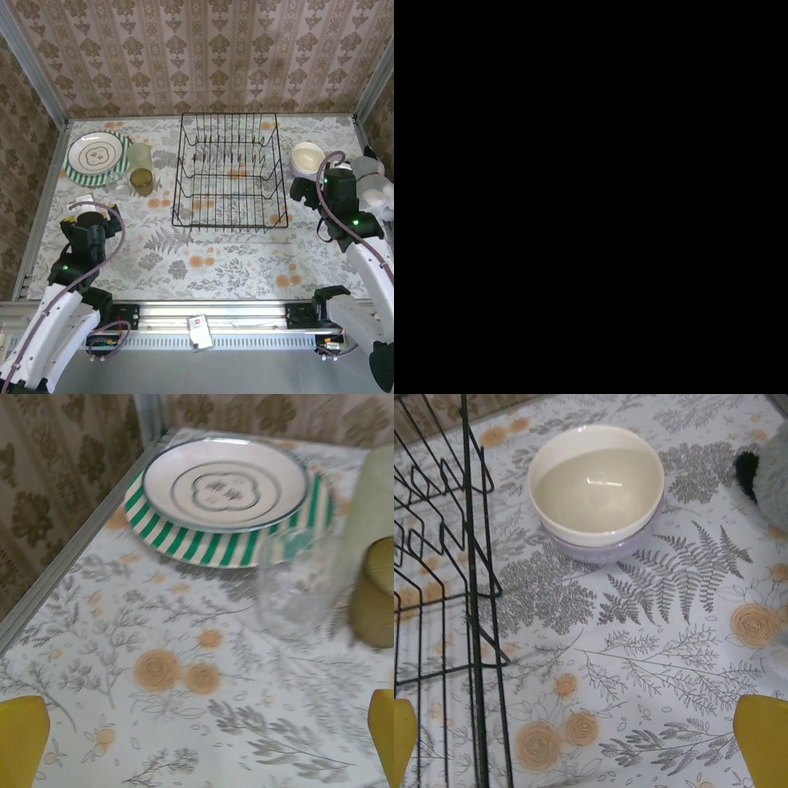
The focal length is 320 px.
Q1. how far in front of the tool tip is the cream bowl at (598, 489), along the approach
A1. 10.2 in

Q2. how far in front of the tool tip is the lilac bowl at (601, 551), along the approach
A2. 7.3 in

Q3. What is the vertical displacement of the cream bowl at (598, 489) from the gripper axis in the gripper's frame?
A3. 1.1 in up

Q4. hmm, the cream bowl at (598, 489)... left of my hand or right?
A4. Right

Q5. Where is the lilac bowl at (601, 551) left-right relative to the gripper fingers, and how far?
A5. 1.0 in right

